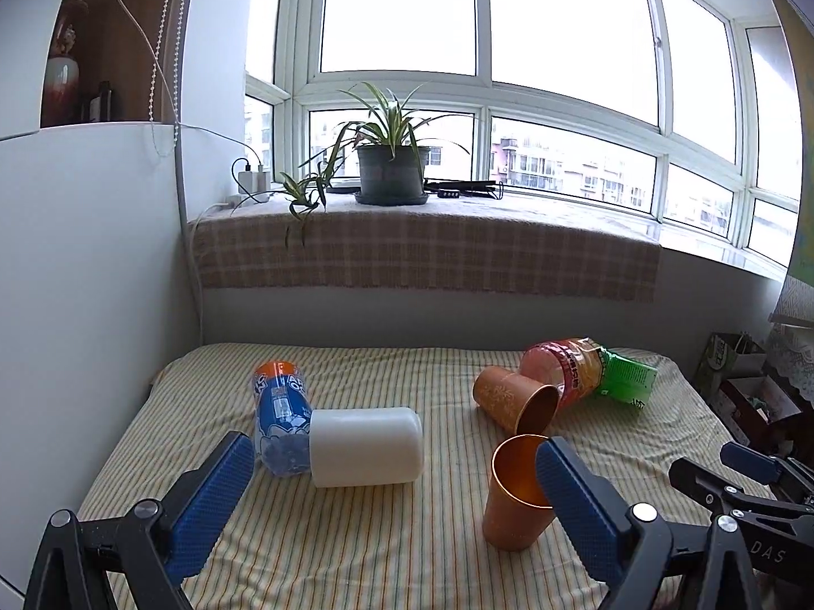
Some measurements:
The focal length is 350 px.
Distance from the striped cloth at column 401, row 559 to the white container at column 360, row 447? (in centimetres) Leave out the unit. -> 10.0
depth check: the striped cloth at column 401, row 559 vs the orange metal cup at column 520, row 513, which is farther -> striped cloth
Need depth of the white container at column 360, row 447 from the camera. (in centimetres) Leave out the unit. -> 27.3
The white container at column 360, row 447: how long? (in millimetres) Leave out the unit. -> 93
